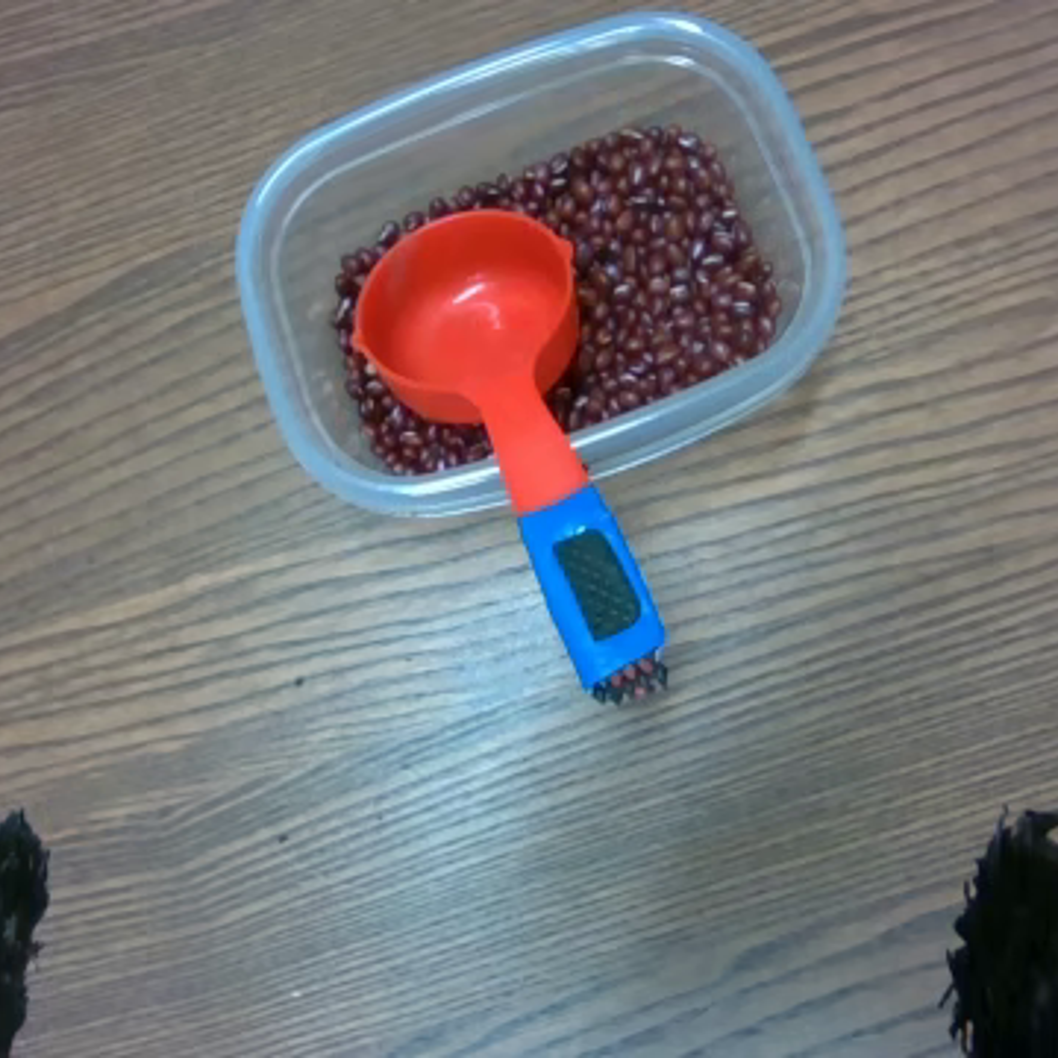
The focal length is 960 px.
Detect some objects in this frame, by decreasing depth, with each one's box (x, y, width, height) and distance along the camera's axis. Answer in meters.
- red measuring scoop: [353, 212, 311, 487], 0.299 m
- clear plastic container: [238, 15, 608, 499], 0.280 m

